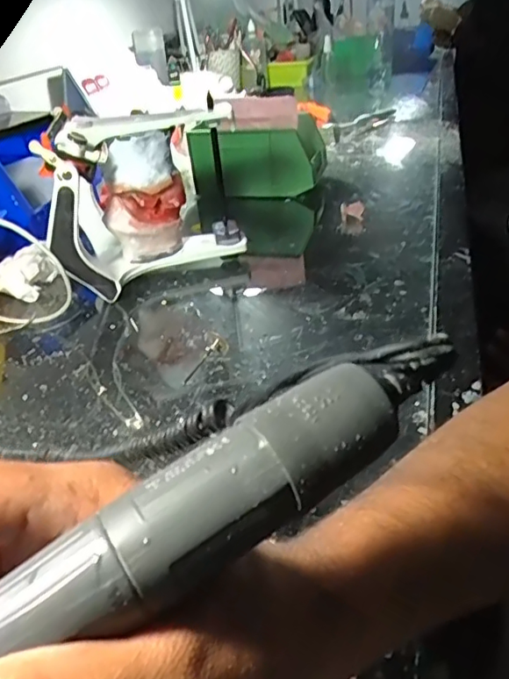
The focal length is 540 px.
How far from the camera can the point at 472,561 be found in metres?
0.205

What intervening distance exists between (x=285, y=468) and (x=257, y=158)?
64.0 centimetres

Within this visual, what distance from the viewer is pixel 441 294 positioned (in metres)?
0.478

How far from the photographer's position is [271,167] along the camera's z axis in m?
0.709

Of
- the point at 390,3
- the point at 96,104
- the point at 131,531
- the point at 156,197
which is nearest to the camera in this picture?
the point at 131,531

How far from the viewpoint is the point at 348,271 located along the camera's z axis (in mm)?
527

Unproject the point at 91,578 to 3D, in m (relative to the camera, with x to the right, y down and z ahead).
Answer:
(-0.033, 0.048, 0.110)

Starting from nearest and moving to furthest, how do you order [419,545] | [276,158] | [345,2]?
[419,545]
[276,158]
[345,2]

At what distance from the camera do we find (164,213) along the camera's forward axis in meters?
0.519

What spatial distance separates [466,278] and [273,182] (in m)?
0.317

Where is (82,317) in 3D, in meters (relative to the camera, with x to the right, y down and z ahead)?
(-0.160, -0.021, 0.504)

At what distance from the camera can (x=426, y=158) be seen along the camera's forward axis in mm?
826

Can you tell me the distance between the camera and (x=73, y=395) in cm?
40.1

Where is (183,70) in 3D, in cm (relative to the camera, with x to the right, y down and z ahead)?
(-17.0, -64.8, 131.2)

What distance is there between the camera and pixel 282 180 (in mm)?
713

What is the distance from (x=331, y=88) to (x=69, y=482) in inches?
62.63

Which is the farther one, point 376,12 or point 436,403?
point 376,12

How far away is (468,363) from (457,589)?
0.213 meters

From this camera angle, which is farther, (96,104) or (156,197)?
(96,104)

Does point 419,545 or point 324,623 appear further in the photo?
point 419,545

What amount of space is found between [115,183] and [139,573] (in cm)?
43.2

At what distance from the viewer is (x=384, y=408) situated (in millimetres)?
135

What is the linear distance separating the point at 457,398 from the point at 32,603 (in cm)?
31.3
